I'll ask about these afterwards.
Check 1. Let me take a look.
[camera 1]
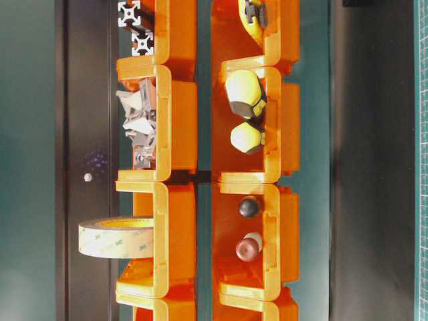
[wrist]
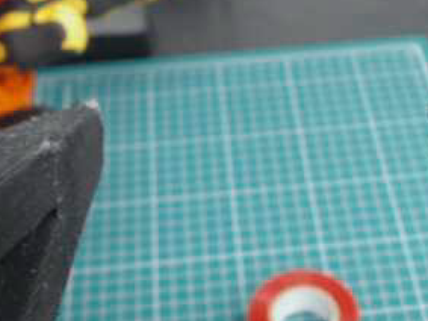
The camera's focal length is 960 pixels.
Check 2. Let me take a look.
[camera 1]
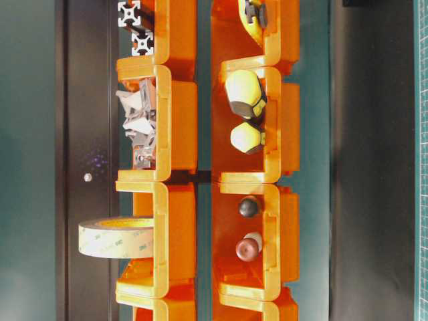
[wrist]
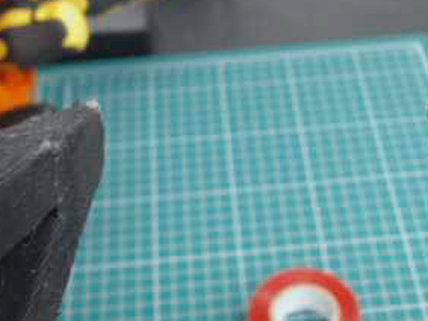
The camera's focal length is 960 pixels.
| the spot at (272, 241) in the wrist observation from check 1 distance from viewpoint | 594 mm |
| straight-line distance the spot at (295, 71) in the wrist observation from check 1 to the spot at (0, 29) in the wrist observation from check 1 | 292 mm |
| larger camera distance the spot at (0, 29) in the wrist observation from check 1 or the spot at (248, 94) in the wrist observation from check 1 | the spot at (248, 94) in the wrist observation from check 1 |
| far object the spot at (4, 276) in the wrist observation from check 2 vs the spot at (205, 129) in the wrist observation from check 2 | the spot at (205, 129) in the wrist observation from check 2 |
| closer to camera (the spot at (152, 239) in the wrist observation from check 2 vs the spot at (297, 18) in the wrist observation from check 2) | the spot at (152, 239) in the wrist observation from check 2 |
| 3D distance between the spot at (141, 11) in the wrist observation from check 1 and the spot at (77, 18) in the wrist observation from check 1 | 280 mm |
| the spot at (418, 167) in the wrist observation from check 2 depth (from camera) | 627 mm |
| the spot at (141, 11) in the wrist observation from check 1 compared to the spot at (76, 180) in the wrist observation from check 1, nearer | the spot at (76, 180) in the wrist observation from check 1 |
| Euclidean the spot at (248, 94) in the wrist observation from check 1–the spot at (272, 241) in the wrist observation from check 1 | 138 mm |
